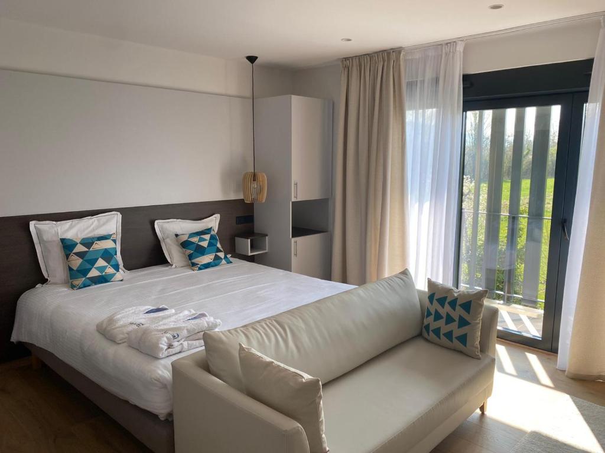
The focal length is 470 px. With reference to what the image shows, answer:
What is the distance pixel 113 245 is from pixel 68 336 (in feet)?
3.45

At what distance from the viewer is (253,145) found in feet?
15.9

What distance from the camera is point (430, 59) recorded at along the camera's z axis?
403cm

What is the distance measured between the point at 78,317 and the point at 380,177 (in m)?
2.77

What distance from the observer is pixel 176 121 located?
4219 millimetres

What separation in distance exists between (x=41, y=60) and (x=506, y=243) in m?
3.90

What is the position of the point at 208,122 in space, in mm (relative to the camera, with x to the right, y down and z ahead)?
(-896, -992, 4453)

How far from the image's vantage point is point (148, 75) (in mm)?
3988

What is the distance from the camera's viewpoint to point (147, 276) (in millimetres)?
3793

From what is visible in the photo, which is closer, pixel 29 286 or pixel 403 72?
pixel 29 286

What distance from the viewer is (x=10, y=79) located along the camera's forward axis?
3.29 meters

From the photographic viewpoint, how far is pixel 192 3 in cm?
288

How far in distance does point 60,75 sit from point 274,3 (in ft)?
5.84

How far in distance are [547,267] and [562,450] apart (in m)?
1.58

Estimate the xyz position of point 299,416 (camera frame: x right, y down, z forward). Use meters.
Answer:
(-0.01, 0.69, 1.68)

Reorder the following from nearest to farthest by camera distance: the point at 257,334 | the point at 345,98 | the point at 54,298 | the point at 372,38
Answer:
the point at 257,334 < the point at 54,298 < the point at 372,38 < the point at 345,98

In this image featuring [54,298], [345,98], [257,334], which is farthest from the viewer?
[345,98]

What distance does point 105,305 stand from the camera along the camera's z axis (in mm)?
3059

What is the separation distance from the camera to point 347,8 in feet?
9.89

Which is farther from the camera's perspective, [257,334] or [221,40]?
[221,40]

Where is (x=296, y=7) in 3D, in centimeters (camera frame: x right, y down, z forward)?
(-4, -140, 299)

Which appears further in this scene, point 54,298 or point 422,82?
point 422,82

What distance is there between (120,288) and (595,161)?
346 centimetres
